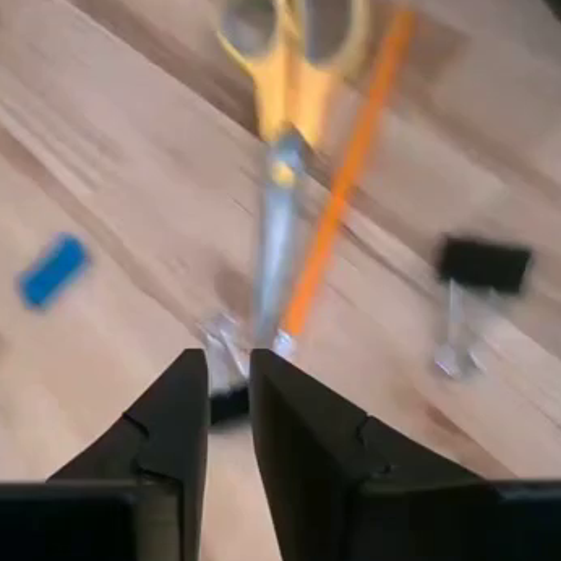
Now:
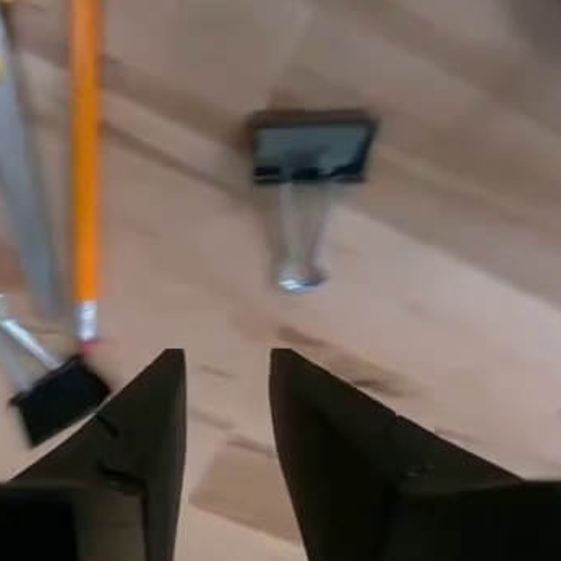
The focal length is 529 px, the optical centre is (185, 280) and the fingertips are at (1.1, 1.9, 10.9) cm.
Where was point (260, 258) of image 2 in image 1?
[425, 344]
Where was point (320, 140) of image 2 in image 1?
[486, 261]
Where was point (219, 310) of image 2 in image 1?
[382, 376]
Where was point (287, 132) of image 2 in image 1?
[462, 250]
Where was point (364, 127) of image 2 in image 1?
[522, 254]
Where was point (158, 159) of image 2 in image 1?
[370, 254]
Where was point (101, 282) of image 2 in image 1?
[303, 328]
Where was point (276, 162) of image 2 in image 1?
[450, 271]
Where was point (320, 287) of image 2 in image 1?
[468, 379]
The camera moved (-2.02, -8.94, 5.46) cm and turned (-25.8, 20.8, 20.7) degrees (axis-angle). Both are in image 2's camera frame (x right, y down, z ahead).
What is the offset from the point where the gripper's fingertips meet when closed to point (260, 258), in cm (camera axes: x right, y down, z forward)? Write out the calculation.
Match in image 1: (425, 344)
Lens distortion: small
Corrected for the turn = (425, 344) rotated by (25.8, -20.8, -20.7) degrees = (192, 51)
Shift in y = 51 − 258 = -207 px
Pixels from centre = 51 − 280 = -229 px
Depth = (focal length × move down − pixels from centre × move ahead) ÷ shift = (529 × (-8.94) − (-229) × 5.46) ÷ (-207) = (-4729.26 − (-1250.34)) ÷ (-207) = -3478.92 ÷ (-207) = 16.8 cm
Right of the camera = (x − centre x) × depth ÷ focal length = (260 − 185) × 16.8 ÷ 529 = 2.4 cm
Down from the camera = (y − centre y) × depth ÷ focal length = (258 − 280) × 16.8 ÷ 529 = -0.7 cm
Offset = (right, down, depth) − fingertips = (2.4, -0.7, 16.8) − (1.1, 1.9, 10.9) = (1.3, -2.6, 5.9) cm
If I closed now, would that point be between the fingertips? no
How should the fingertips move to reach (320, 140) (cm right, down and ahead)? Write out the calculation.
Match in image 1: (486, 261)
Lens distortion: small
Corrected for the turn = (486, 261) rotated by (25.8, -20.8, -20.7) degrees = (226, -58)
Shift in y = -58 − 140 = -198 px
Pixels from centre = -58 − 280 = -338 px
Depth = (focal length × move down − pixels from centre × move ahead) ÷ shift = (529 × (-8.94) − (-338) × 5.46) ÷ (-198) = (-4729.26 − (-1845.48)) ÷ (-198) = -2883.78 ÷ (-198) = 14.6 cm
Right of the camera = (x − centre x) × depth ÷ focal length = (320 − 185) × 14.6 ÷ 529 = 3.7 cm
Down from the camera = (y − centre y) × depth ÷ focal length = (140 − 280) × 14.6 ÷ 529 = -3.9 cm
Offset = (right, down, depth) − fingertips = (3.7, -3.9, 14.6) − (1.1, 1.9, 10.9) = (2.6, -5.8, 3.7) cm
If I closed now, would that point be between the fingertips? no
